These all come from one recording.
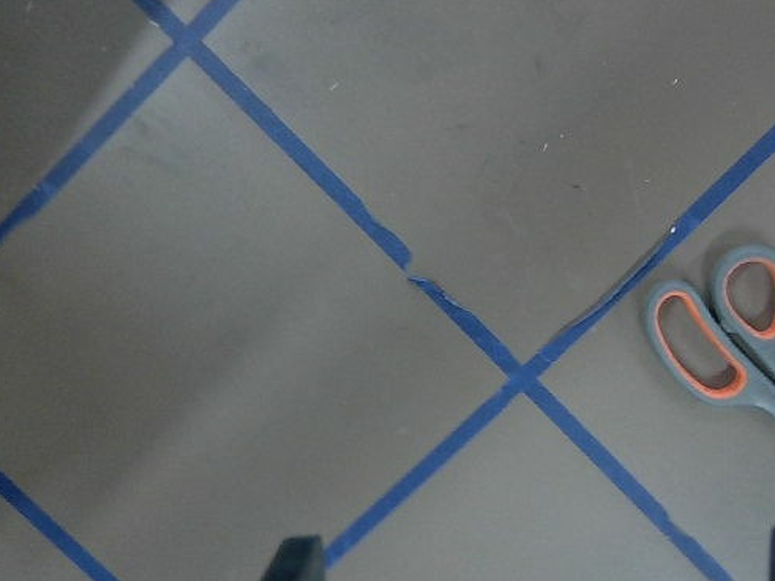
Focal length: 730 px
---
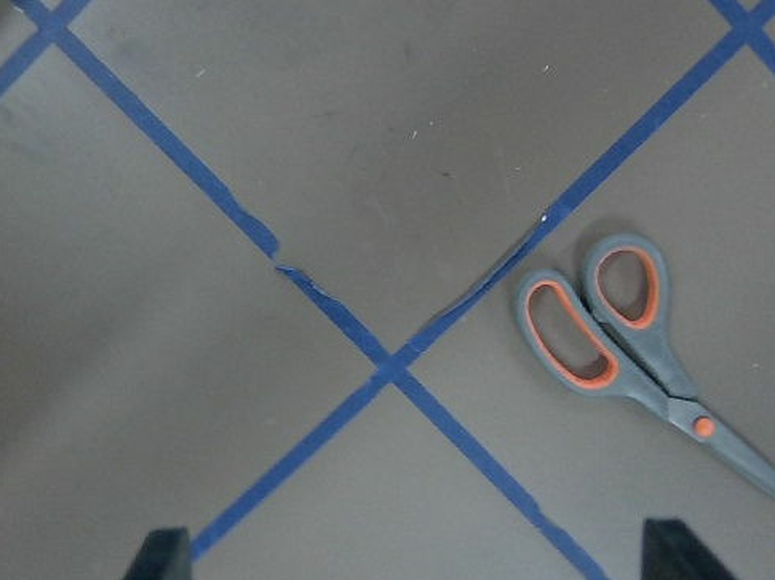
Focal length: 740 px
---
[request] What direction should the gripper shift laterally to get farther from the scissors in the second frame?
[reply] Left.
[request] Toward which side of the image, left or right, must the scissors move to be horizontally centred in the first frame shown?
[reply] Left.
